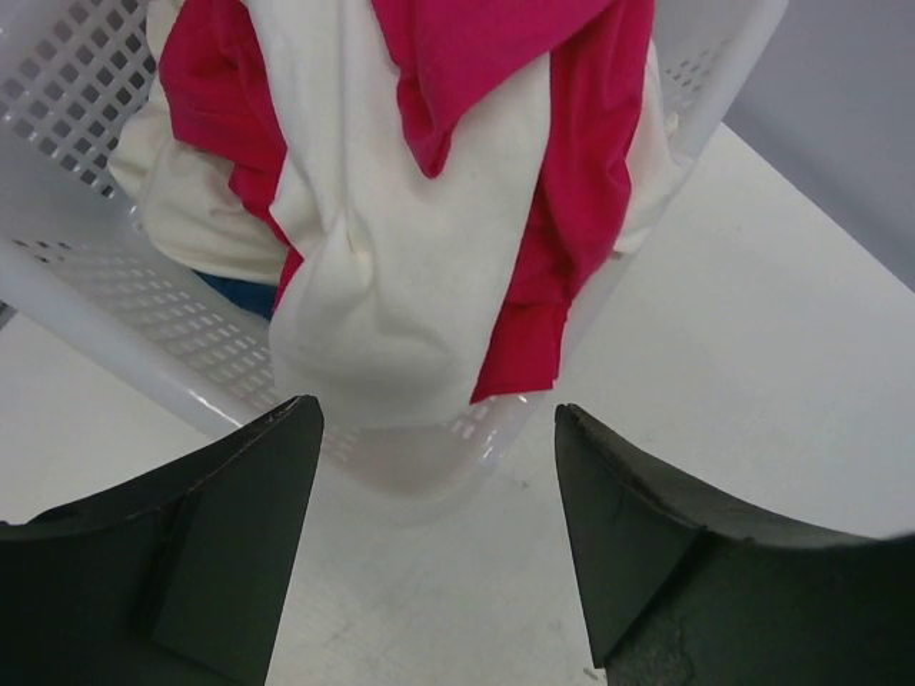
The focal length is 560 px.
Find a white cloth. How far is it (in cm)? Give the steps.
Location: (195, 220)
Opposite edges: (134, 115), (241, 279)
Size in pixels = √((241 - 134)² + (279 - 115)²) = 196 px
True size ≈ 8.8 cm
Distance from the camera = focal length · true size / size in pixels = 560 · 8.8 / 196 = 25.1 cm
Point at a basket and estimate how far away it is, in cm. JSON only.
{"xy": [80, 270], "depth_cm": 24.7}
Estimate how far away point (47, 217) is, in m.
0.245
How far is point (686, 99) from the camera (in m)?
0.288
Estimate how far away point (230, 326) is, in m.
0.315
